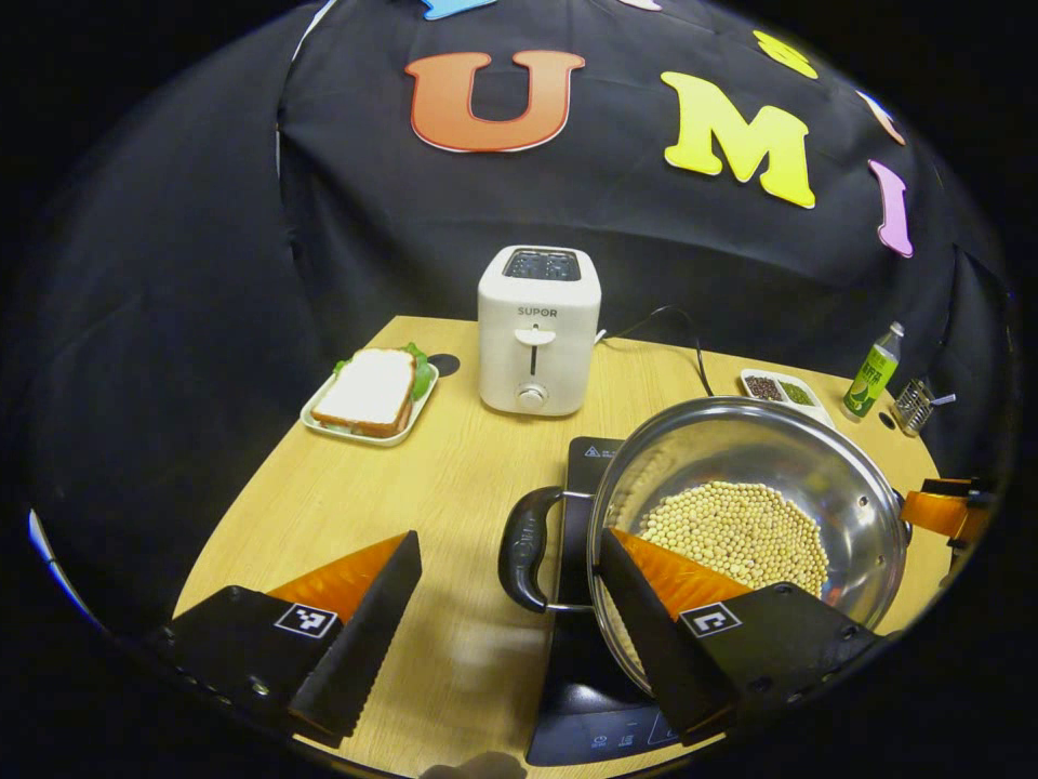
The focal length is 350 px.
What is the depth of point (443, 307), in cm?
60.6
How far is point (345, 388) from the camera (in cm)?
33.5
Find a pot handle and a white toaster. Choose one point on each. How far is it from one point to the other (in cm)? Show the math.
Pot handle: pixel (514, 566), depth ≈ 13.8 cm
White toaster: pixel (537, 285), depth ≈ 30.9 cm
Gap across the image ≈ 20.5 cm
Depth gap = 30.9 − 13.8 = 17.1 cm
Total distance = √(gap across the image² + depth gap²) = √(20.5² + 17.1²) = 26.7 cm
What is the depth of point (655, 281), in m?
0.545
